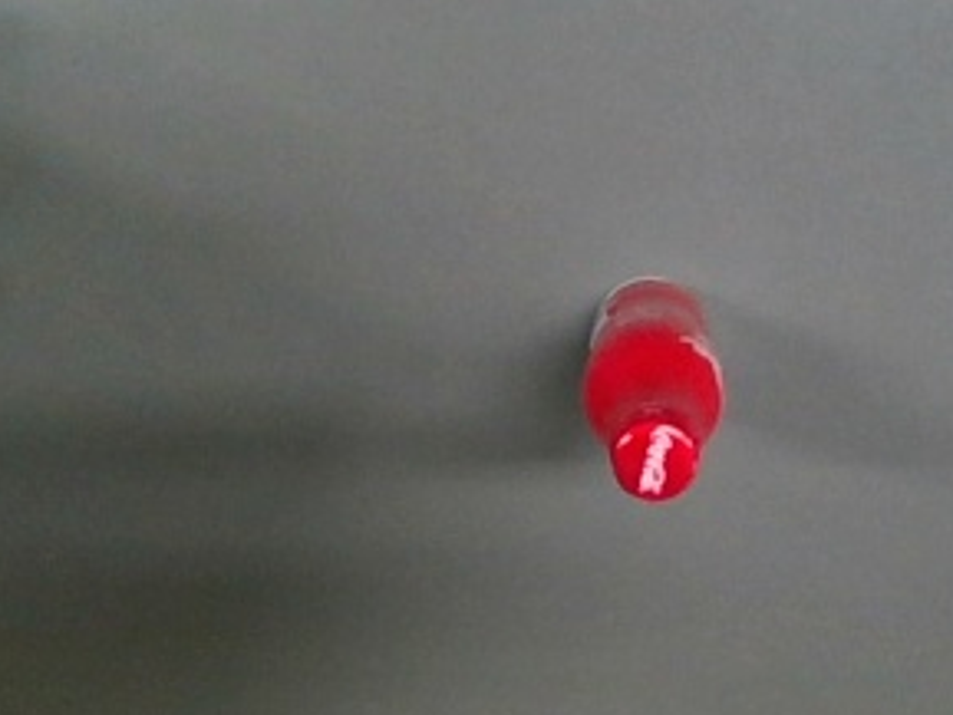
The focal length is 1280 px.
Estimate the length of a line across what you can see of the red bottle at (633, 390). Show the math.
True span ≈ 5.2 cm
Edges: (582, 390), (723, 390)
Apparent span = 723 - 582 = 141 px
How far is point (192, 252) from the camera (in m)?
0.57
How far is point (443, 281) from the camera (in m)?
0.58
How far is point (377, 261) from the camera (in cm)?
57.4
